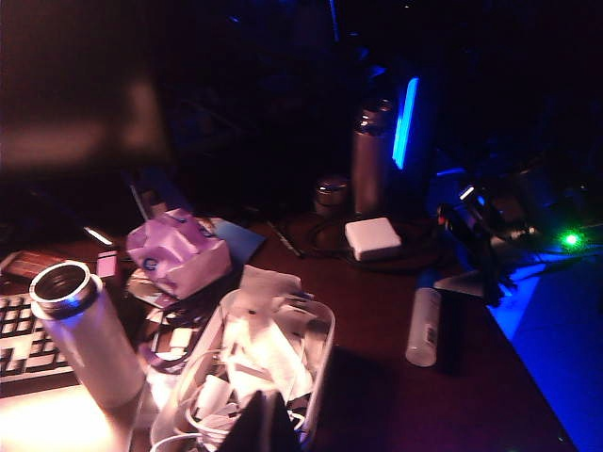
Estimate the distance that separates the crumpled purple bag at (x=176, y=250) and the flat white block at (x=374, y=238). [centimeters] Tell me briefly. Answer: My estimate is 32.4 centimeters.
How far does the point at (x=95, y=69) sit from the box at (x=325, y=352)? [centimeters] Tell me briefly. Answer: My estimate is 53.5 centimeters.
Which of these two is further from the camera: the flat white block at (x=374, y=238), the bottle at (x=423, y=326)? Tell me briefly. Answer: The more distant is the flat white block.
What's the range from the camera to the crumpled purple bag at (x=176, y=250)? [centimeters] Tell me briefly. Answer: 63.3 centimeters, roughly.
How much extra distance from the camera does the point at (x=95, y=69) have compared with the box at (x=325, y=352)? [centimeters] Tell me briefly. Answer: Looks like 14.2 centimeters.
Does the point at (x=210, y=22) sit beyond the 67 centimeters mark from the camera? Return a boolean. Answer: True
